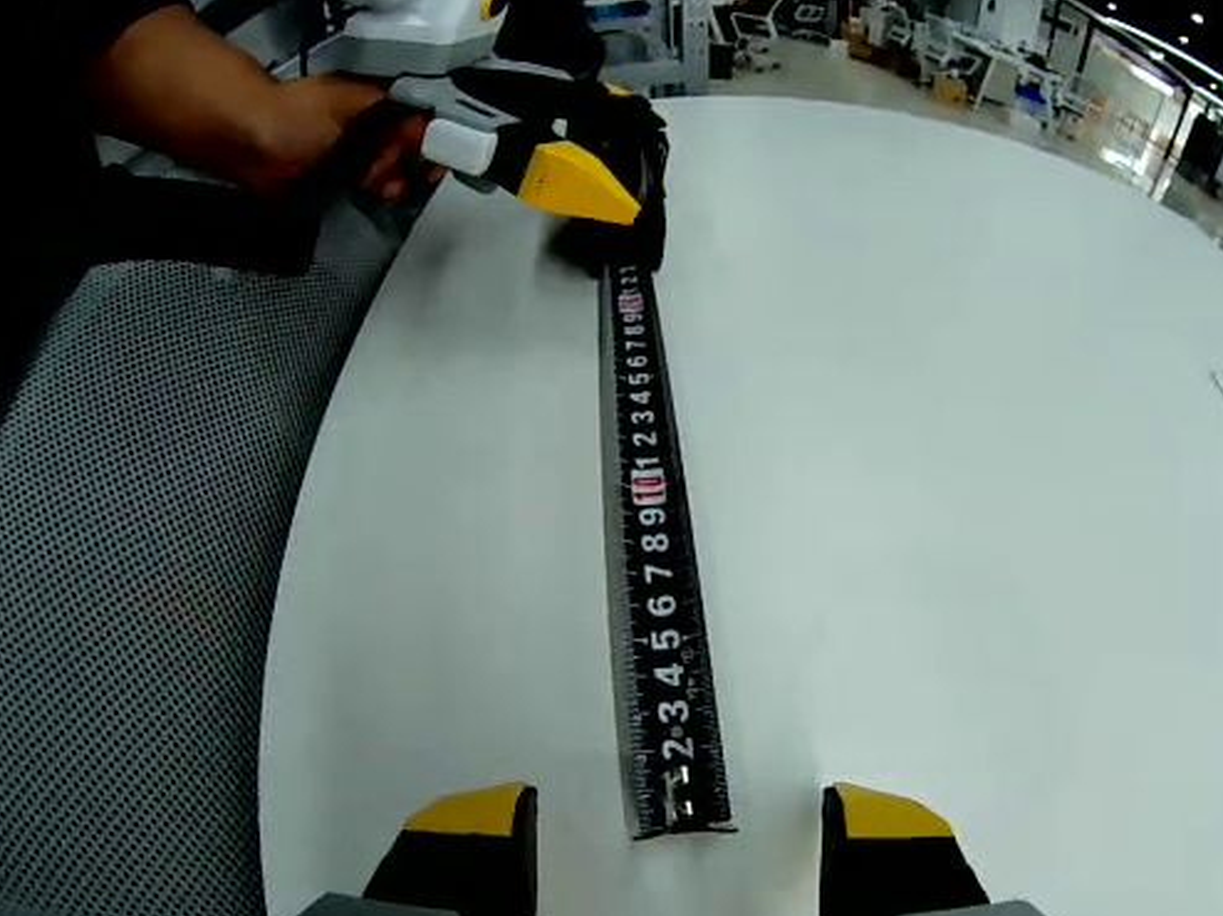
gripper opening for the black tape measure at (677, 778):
1.0 inches
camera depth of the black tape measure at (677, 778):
4.8 inches
